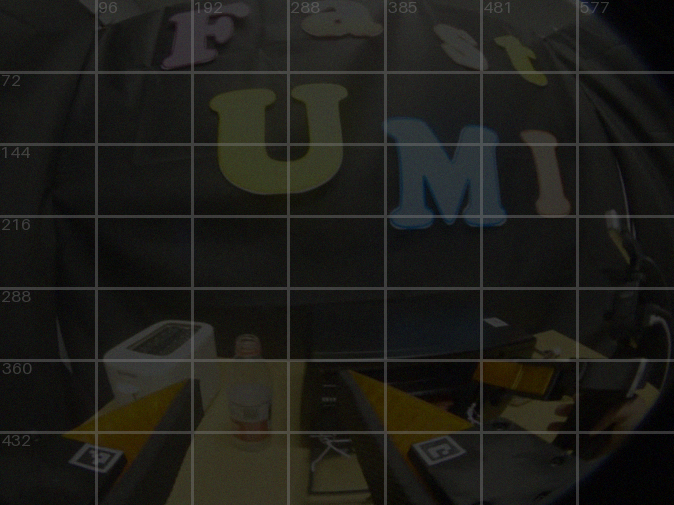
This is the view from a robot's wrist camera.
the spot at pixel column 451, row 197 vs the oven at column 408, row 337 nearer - the oven at column 408, row 337
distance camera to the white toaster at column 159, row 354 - 0.368 m
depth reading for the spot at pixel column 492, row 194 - 0.754 m
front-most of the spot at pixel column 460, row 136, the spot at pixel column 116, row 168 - the spot at pixel column 116, row 168
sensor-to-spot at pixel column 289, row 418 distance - 0.469 m
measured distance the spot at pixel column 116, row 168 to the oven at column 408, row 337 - 0.820 m
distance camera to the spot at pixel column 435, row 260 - 0.742 m
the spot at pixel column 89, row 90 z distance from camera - 0.571 m
